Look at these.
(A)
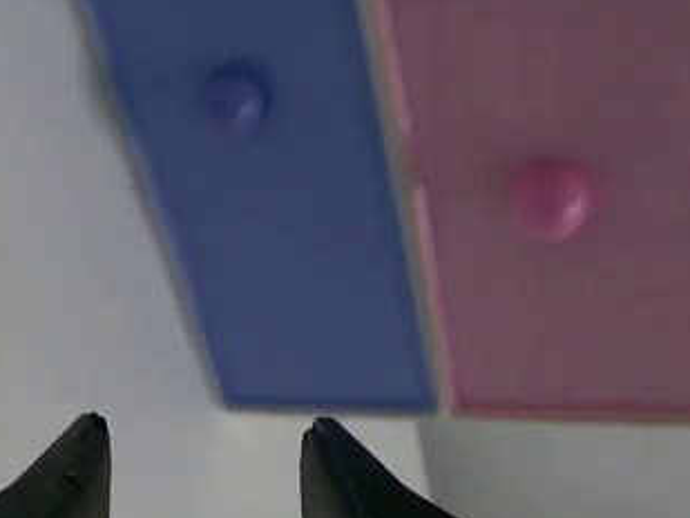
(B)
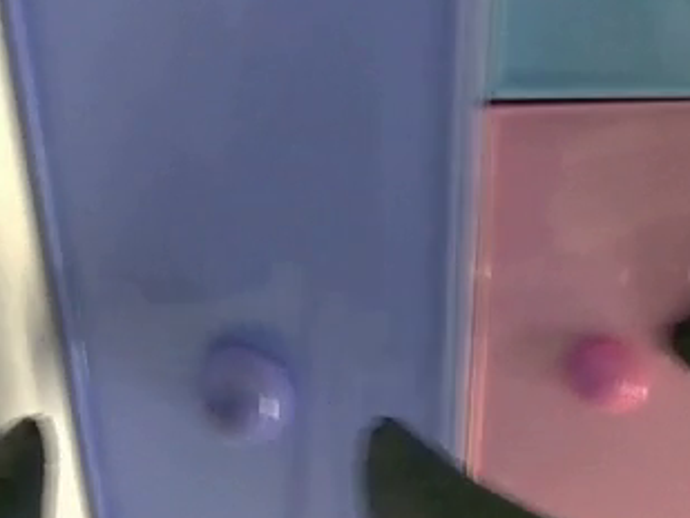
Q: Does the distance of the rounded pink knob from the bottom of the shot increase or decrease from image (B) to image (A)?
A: Increase.
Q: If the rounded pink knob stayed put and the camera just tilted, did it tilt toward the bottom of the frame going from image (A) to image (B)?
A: No.
